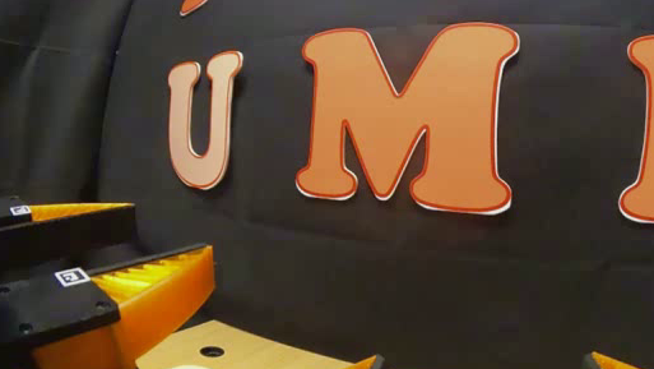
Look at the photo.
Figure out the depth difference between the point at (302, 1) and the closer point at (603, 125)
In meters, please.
0.276

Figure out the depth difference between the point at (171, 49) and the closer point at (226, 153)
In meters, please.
0.160

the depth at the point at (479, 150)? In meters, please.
0.528

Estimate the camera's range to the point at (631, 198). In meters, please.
0.424

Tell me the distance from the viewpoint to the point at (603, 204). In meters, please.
0.446

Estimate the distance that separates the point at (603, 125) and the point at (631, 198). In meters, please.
0.120

